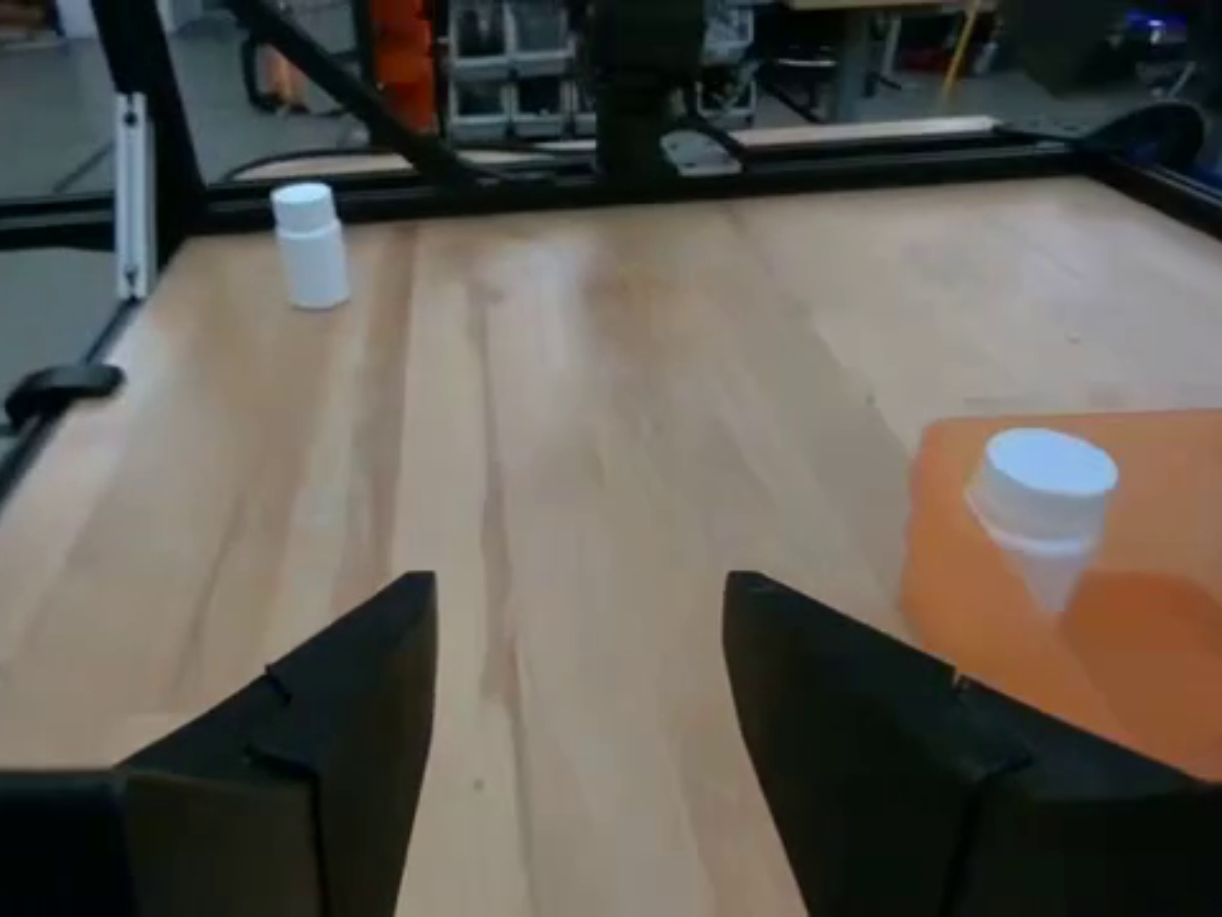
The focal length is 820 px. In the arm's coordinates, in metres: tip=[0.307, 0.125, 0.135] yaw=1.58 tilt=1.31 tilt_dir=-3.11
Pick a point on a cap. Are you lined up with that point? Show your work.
Cap: at (1045, 480)
Where the gripper would land, going straight down: below the image
Gap right in the image ≈ 0.143 m
Gap up in the image ≈ 0.114 m
Image right, in the arm's axes = (cos(yaw), sin(yaw)) = (cos(1.58), sin(1.58)) = (-0.009, 1.000)
Image up, in the arm's axes = (-sin(yaw), cos(yaw)) = (-1.000, -0.009)
Move = gap right × image right + gap up × image up = 0.143 × (-0.009, 1.000) + 0.114 × (-1.000, -0.009) = (-0.115, 0.142) m
Target = tip + move = (0.307, 0.125) + (-0.115, 0.142) = (0.192, 0.267) m
Distance to move = √((-0.115)² + 0.142²) = 0.183 m
Lined up (within 0.02 m)? 0.183 ≥ 0.02, so no
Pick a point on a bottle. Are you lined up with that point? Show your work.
Bottle: at (304, 202)
Where the gripper would land, going straight down: below the image
Gap right in the image ≈ -0.132 m
Gap up in the image ≈ 0.411 m
Image right, in the arm's axes = (cos(yaw), sin(yaw)) = (cos(1.58), sin(1.58)) = (-0.009, 1.000)
Image up, in the arm's axes = (-sin(yaw), cos(yaw)) = (-1.000, -0.009)
Move = gap right × image right + gap up × image up = -0.132 × (-0.009, 1.000) + 0.411 × (-1.000, -0.009) = (-0.410, -0.136) m
Target = tip + move = (0.307, 0.125) + (-0.410, -0.136) = (-0.103, -0.011) m
Distance to move = √((-0.410)² + (-0.136)²) = 0.432 m
Lined up (within 0.02 m)? 0.432 ≥ 0.02, so no
